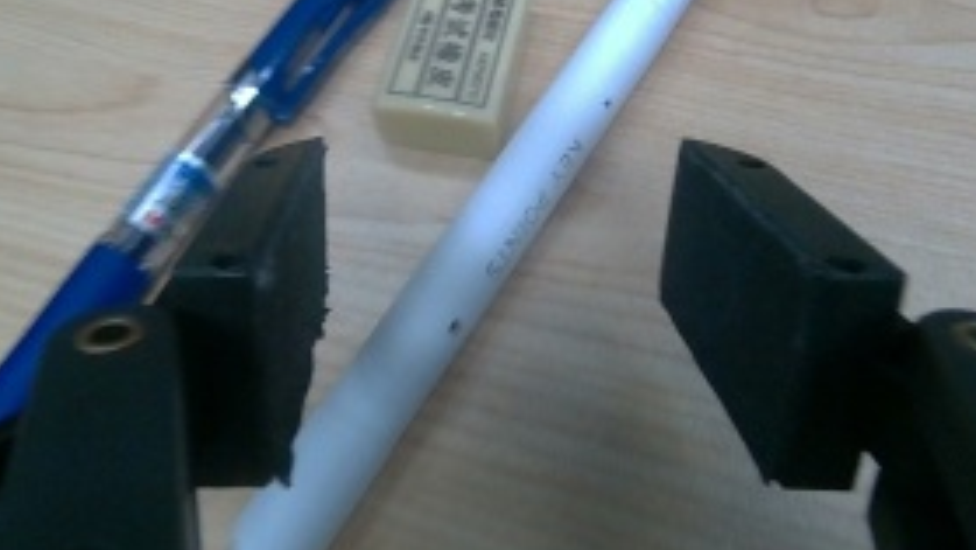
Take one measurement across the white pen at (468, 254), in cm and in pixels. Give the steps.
True span ≈ 1.2 cm
Endpoints: (442, 237), (506, 280)
Apparent span = sqrt((506 - 442)^2 + (280 - 237)^2) = 77 px
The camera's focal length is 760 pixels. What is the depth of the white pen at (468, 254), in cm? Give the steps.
Distance = focal length * true span / apparent span = 760 * 1.2 / 77 = 11.8 cm
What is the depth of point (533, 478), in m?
0.11
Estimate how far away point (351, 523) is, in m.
0.11
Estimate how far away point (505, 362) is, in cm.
12.0
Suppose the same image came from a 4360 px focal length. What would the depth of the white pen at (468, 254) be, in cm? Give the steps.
Distance = focal length * true span / apparent span = 4360 * 1.2 / 77 = 67.9 cm
